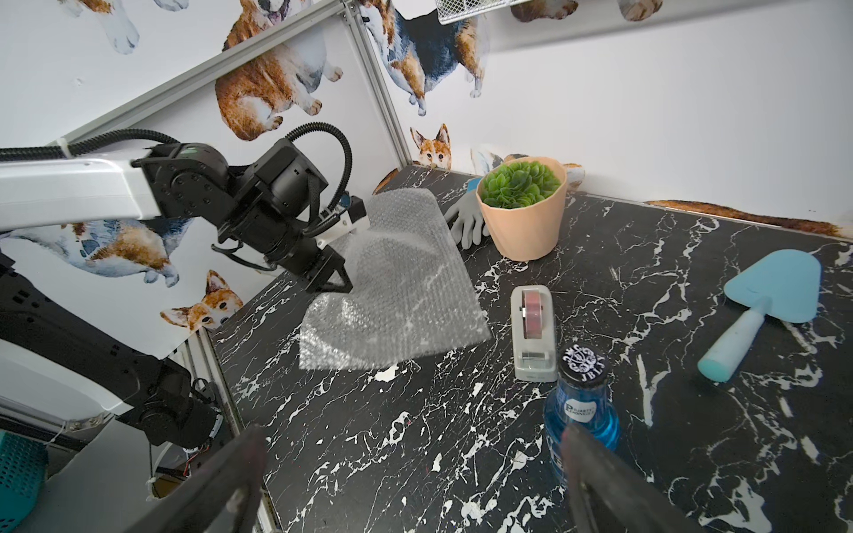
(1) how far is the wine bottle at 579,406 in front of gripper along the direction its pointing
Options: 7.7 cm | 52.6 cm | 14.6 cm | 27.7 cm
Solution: 7.7 cm
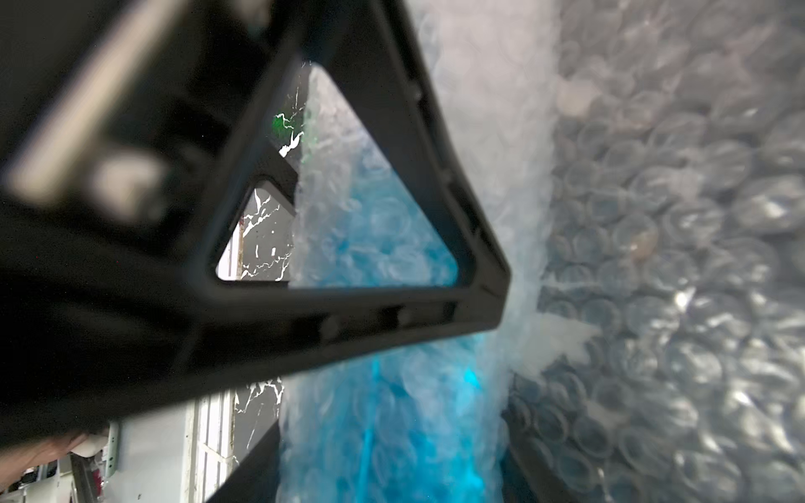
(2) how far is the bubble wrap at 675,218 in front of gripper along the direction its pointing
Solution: 0.5 cm.
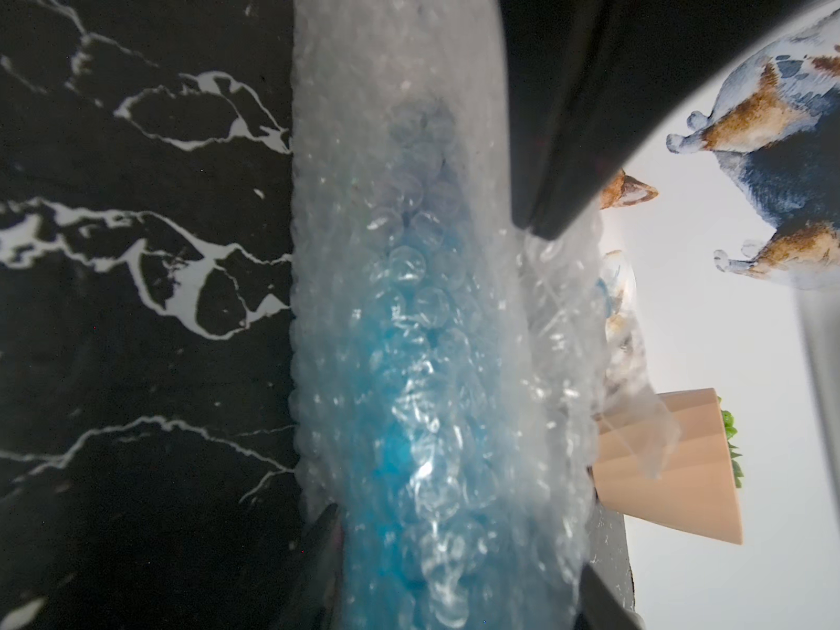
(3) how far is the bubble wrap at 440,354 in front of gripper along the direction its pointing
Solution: 1.1 cm.
